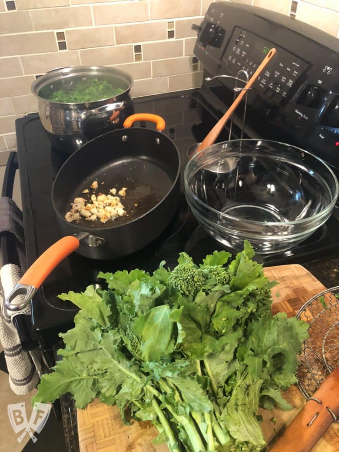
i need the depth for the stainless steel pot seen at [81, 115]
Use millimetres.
1217
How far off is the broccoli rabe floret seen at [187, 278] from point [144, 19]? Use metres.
0.911
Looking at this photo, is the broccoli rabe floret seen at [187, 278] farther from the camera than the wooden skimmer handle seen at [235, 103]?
no
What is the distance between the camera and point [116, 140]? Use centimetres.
126.1
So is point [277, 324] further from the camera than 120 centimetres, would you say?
no
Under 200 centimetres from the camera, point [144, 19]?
yes
